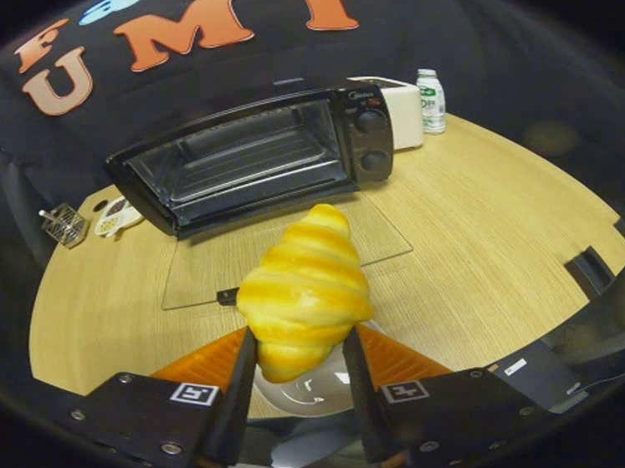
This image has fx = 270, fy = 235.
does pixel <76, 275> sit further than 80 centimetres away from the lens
no
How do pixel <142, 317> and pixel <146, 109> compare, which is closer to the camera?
pixel <142, 317>
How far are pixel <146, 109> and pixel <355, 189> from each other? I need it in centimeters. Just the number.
86.0
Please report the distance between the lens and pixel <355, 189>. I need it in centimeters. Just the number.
35.4
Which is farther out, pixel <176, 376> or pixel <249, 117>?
pixel <249, 117>
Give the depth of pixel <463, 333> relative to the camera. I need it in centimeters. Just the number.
21.6
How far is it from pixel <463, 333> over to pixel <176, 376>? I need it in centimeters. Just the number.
24.1
